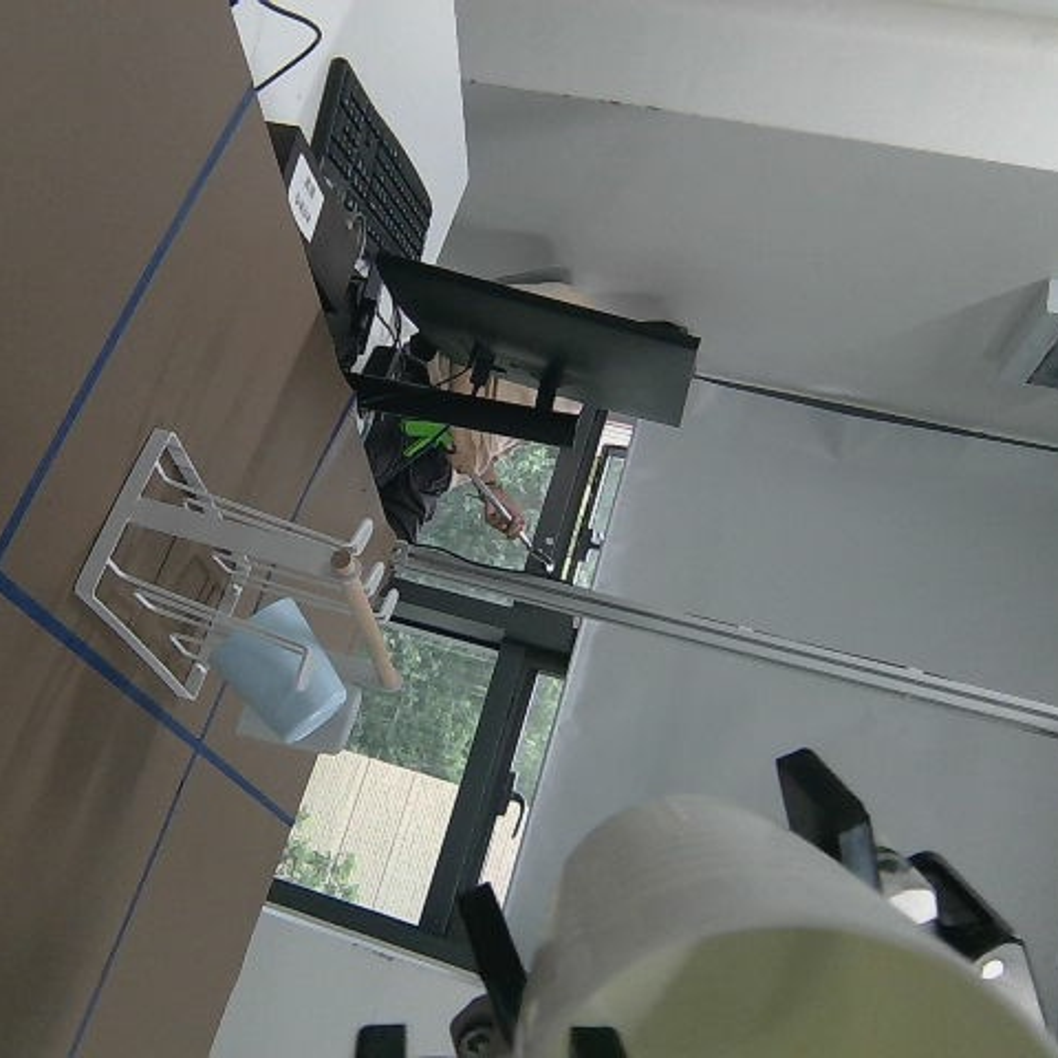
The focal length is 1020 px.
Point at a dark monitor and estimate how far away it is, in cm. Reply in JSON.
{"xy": [607, 362], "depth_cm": 104.9}
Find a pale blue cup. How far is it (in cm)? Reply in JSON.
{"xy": [254, 662], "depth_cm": 70.2}
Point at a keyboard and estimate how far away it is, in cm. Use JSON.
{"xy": [358, 148], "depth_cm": 118.3}
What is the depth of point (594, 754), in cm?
254.9
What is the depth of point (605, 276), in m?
2.710
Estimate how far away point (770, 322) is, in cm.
267.5
